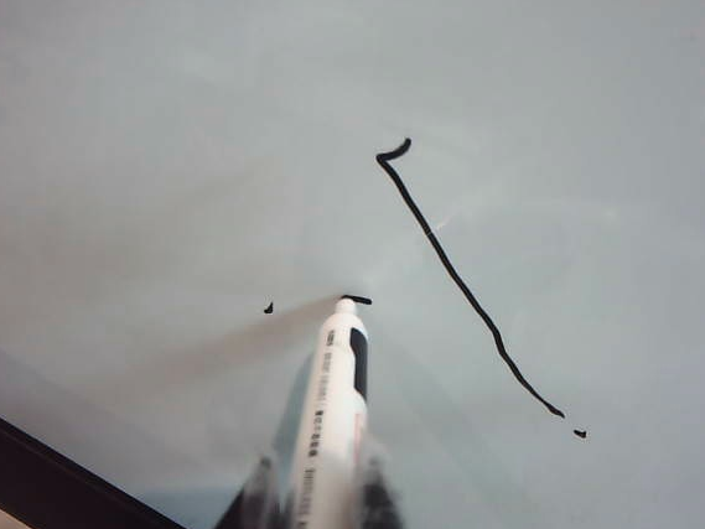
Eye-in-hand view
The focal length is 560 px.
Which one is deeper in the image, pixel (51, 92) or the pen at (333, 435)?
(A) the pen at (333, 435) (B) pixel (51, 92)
(B)
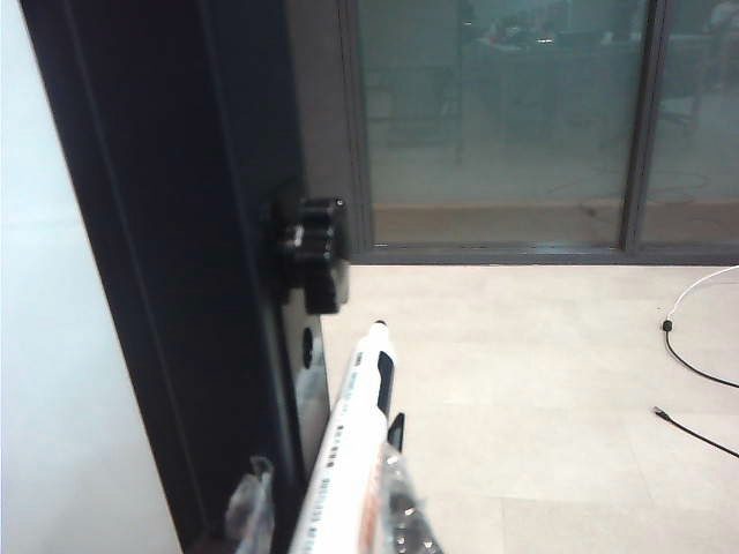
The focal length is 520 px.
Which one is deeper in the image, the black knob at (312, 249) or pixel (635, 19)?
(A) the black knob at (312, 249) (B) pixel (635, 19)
(B)
